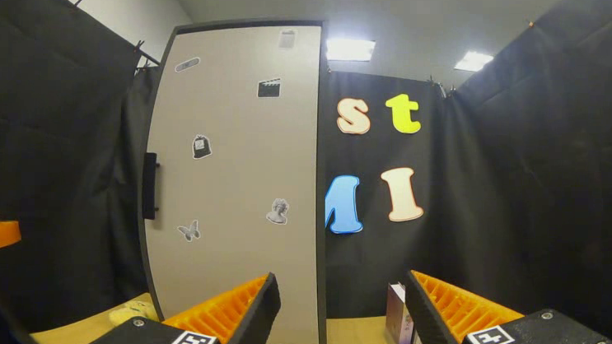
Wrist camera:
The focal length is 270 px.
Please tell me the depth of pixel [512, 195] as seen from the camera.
74.8cm.
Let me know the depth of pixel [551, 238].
52.9cm.
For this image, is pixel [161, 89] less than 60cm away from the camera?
Yes.
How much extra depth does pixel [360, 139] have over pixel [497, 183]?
42.4cm.
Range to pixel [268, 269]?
44.2cm.
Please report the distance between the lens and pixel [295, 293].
43.7cm.
